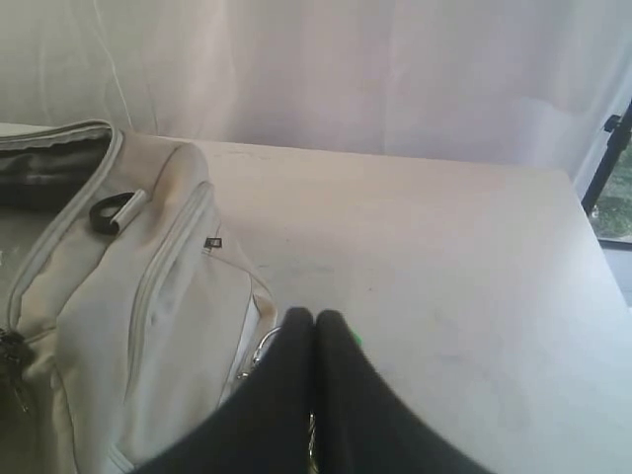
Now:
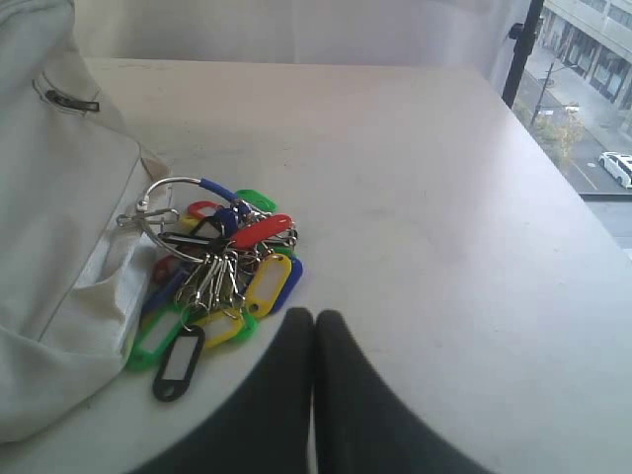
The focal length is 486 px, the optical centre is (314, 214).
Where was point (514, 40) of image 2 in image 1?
[609, 134]
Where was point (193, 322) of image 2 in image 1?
out of view
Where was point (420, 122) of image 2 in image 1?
[501, 244]
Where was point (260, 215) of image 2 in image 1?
hidden
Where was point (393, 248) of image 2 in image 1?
[464, 406]
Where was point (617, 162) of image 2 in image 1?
out of view
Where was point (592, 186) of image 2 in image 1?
out of view
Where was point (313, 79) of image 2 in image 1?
[401, 177]
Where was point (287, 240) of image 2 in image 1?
hidden
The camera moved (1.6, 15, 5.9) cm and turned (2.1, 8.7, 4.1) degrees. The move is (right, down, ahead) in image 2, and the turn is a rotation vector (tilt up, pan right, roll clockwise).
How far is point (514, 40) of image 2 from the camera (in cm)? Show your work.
Match in image 1: (609, 134)
Lens distortion: small
Corrected for the turn = (609, 134) rotated by (-2.1, -8.7, -4.1) degrees = (509, 141)
Parallax in y = 141 - 40 = 101 px
Pixels from centre = 141 - 214 = -73 px
Depth = (focal length * move down - pixels from centre * move ahead) / parallax = (486 * 15 - (-73) * 5.9) / 101 = (7290 - (-430.7)) / 101 = 7720.7 / 101 = 76.4 cm
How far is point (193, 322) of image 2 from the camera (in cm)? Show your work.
Match in image 1: out of view, so can't triangulate
Depth by eye: about 31.1 cm
